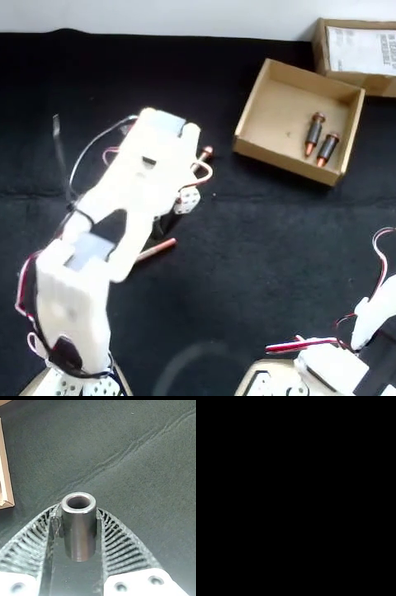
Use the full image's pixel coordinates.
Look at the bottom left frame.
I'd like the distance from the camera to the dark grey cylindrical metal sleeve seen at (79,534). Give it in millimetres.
119 millimetres, roughly.
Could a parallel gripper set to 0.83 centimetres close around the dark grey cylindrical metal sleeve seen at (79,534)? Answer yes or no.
no
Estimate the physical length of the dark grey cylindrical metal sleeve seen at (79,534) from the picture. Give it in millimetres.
I'd guess 42 millimetres.
